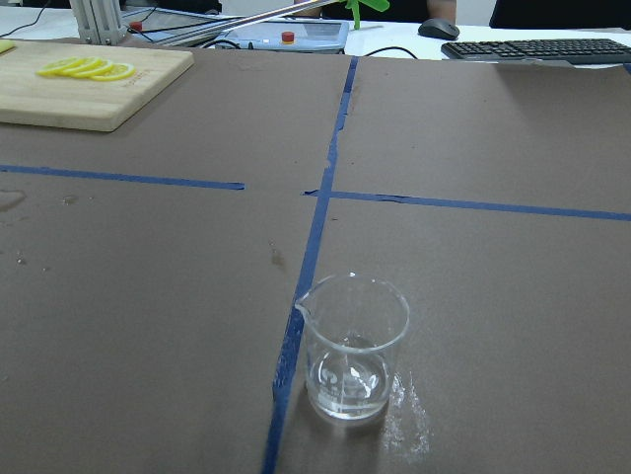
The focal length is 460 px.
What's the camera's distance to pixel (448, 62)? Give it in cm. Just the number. 69.2
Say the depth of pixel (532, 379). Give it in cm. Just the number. 25.2
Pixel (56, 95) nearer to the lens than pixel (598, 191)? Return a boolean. False
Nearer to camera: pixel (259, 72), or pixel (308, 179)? pixel (308, 179)
